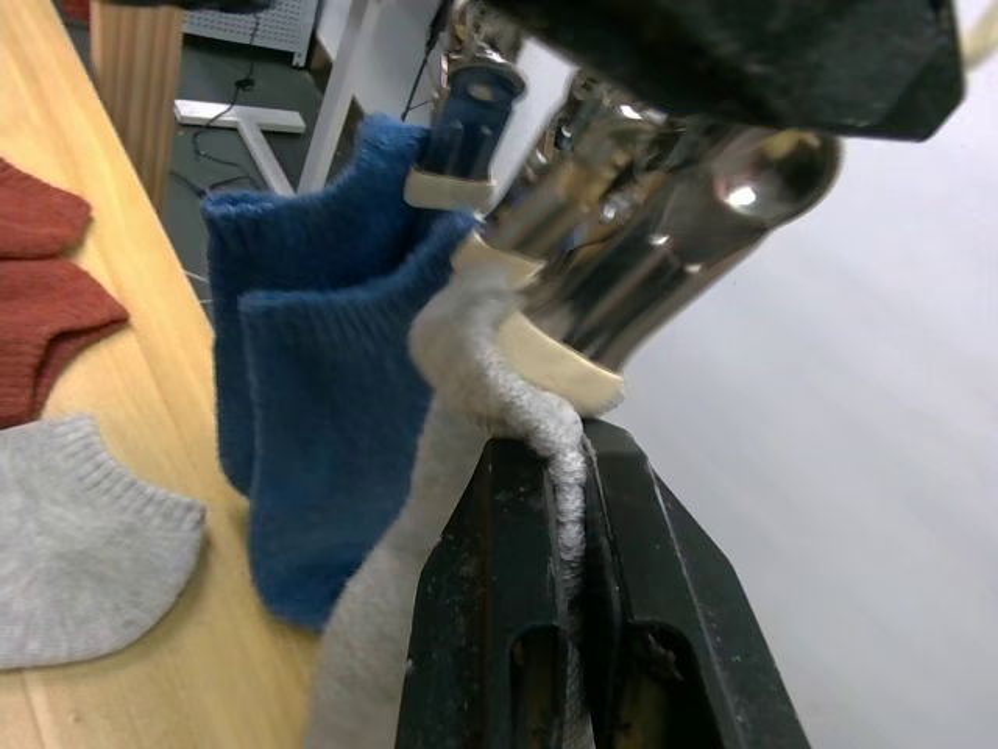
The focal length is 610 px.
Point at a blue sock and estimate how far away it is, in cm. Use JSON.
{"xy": [337, 237], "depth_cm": 14.7}
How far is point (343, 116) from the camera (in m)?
1.144
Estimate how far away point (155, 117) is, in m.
0.434
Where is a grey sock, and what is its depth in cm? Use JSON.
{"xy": [99, 545], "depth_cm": 23.2}
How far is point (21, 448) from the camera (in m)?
0.238
